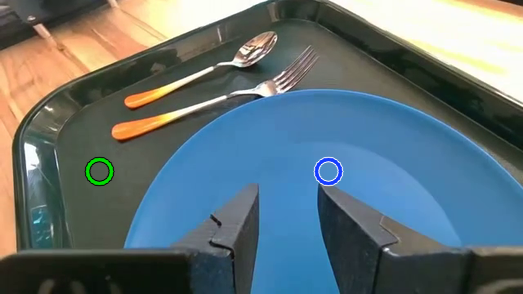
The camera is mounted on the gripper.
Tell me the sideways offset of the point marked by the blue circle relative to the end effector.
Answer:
3.7 centimeters right
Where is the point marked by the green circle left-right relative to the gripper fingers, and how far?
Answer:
15.5 centimeters left
